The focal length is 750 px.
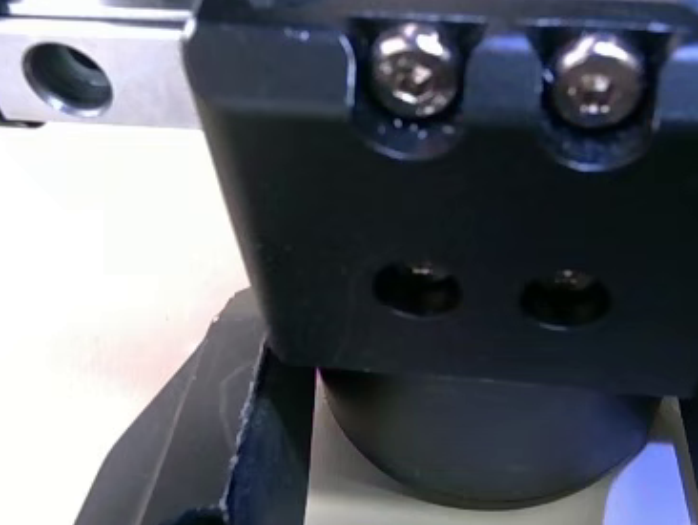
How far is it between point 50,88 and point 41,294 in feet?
0.195

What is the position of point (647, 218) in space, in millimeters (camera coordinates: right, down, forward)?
(21, -3, 51)

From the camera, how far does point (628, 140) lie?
0.162ft

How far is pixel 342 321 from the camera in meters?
0.062

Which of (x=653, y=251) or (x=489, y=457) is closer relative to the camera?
(x=653, y=251)

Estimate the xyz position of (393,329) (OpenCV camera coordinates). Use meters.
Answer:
(0.004, 0.005, 0.062)

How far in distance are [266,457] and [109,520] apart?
0.045 feet

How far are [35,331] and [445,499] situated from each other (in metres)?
0.065

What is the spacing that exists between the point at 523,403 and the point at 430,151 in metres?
0.034

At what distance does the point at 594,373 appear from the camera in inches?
2.43

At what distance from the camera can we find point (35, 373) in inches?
4.31

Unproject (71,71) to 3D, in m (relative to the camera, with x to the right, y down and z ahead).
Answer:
(-0.024, -0.016, 0.066)

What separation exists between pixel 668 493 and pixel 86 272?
90 mm

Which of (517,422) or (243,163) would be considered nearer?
(243,163)

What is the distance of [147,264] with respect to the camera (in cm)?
11.9

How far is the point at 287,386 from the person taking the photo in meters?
0.075

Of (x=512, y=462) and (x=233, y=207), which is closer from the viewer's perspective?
(x=233, y=207)

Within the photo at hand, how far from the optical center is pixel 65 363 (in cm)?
11.0

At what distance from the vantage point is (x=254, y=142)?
53 mm

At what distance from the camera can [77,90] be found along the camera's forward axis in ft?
0.219
